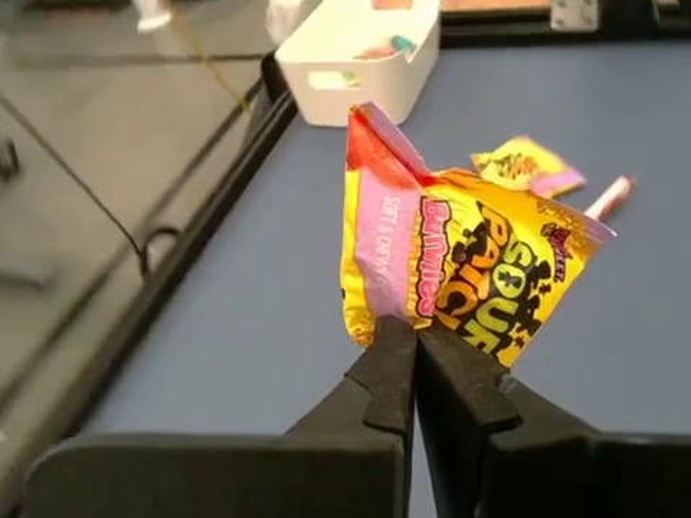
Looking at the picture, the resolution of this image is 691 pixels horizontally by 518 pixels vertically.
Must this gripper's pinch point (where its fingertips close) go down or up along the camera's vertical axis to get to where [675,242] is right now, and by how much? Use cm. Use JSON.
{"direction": "up", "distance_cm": 3.2}

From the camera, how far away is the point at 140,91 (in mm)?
2839

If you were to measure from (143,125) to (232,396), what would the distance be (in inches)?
100.39

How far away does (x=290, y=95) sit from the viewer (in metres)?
0.562

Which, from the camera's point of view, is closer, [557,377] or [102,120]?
[557,377]

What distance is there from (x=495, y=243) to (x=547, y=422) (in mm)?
54

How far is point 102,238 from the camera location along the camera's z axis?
194.8cm

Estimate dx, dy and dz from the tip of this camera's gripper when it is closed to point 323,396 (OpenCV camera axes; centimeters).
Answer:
(-3.1, 7.1, 20.0)

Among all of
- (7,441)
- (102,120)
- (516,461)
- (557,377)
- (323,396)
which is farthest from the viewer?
(102,120)

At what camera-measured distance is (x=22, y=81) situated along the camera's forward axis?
334.6 cm

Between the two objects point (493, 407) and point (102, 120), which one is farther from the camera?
point (102, 120)

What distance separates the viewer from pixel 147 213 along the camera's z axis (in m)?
1.988

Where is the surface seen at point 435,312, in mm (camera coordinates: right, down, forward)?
(21, 12, 106)

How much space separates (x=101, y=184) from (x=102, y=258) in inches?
20.99

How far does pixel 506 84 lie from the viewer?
512 millimetres

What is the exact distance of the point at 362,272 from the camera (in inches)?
4.21

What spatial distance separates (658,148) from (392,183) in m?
0.401

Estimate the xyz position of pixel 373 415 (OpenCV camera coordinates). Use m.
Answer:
(0.004, 0.021, 0.062)

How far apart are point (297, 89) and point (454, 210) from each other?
0.440 meters

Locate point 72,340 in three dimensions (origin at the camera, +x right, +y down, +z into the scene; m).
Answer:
(-0.910, 0.273, 1.600)

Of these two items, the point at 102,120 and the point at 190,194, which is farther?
the point at 102,120

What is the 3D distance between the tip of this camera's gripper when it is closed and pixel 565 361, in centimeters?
22.1

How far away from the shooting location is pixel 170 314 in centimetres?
38.8

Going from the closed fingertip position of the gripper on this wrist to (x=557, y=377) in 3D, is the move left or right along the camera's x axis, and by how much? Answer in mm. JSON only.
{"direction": "right", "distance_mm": 116}

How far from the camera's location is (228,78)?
107.82 inches

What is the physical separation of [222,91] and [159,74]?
2.006ft

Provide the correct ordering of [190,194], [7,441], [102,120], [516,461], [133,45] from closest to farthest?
1. [516,461]
2. [7,441]
3. [190,194]
4. [102,120]
5. [133,45]
